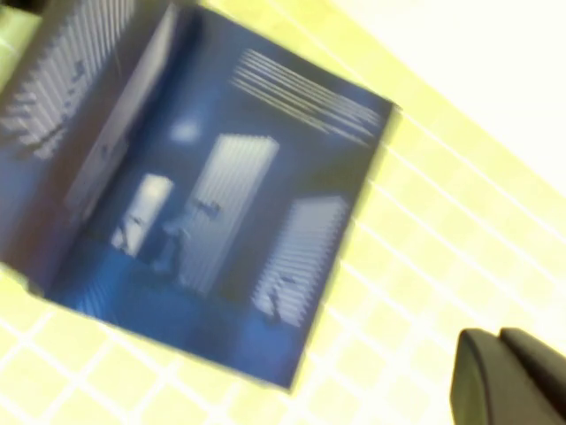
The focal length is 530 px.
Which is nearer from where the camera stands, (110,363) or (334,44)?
(110,363)

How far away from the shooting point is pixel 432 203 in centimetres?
51.5

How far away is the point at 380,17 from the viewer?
0.518 metres

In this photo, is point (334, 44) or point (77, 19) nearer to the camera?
point (77, 19)

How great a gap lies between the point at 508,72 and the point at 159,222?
1.075 ft

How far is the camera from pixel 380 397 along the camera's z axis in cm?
45.5

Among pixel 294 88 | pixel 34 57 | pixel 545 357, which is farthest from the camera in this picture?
pixel 294 88

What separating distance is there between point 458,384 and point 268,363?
1.063ft

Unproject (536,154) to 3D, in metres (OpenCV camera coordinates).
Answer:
(0.251, -0.069, 0.533)

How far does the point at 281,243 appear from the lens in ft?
1.481

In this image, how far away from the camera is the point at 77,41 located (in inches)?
15.61

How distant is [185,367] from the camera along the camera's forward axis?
16.49 inches

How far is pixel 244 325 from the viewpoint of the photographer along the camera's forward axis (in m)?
0.428

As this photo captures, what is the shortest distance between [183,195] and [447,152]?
0.874 feet

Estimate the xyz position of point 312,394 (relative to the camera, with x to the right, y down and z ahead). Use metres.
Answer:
(0.026, 0.139, 0.441)

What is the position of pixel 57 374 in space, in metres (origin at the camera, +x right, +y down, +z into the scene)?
(-0.163, 0.109, 0.395)

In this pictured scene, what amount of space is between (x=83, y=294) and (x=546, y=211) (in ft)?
1.451

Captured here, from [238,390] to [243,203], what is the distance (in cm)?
15.1

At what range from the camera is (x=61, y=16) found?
1.307 feet

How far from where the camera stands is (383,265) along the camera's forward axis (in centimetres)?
48.5

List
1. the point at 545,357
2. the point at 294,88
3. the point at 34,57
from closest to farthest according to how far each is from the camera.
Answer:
1. the point at 545,357
2. the point at 34,57
3. the point at 294,88

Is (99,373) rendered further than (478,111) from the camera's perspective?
No

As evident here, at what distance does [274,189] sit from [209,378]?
0.164 meters
